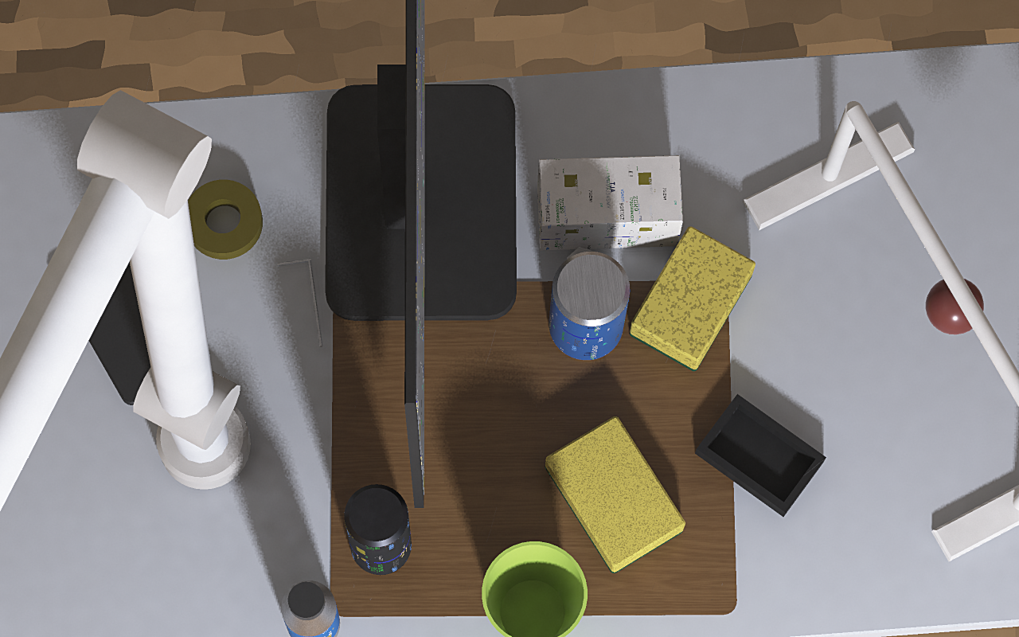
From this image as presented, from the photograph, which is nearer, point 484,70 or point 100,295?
point 100,295

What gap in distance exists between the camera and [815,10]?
359.5 cm

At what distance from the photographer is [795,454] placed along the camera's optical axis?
2548 millimetres

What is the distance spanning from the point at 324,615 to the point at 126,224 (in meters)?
0.616

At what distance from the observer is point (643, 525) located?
2499mm

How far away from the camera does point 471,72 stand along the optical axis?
356.8 centimetres

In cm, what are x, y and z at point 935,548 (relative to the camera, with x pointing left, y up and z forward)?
(-37.1, -20.0, 253.2)

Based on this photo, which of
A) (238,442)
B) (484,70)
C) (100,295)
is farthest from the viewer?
(484,70)

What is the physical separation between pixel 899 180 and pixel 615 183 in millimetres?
261

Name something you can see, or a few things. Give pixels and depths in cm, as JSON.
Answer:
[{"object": "box", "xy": [609, 202], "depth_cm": 253.4}, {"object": "bottle", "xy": [310, 611], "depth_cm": 238.8}]

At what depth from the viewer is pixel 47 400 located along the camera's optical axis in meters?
1.907

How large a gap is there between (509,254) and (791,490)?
0.325m

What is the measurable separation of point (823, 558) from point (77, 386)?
26.43 inches

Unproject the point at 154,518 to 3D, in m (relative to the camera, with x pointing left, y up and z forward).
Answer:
(0.309, -0.174, 2.530)

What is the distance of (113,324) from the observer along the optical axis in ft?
8.426

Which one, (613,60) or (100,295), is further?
(613,60)

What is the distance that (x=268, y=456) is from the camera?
2546 mm

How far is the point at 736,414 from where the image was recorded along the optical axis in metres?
2.557
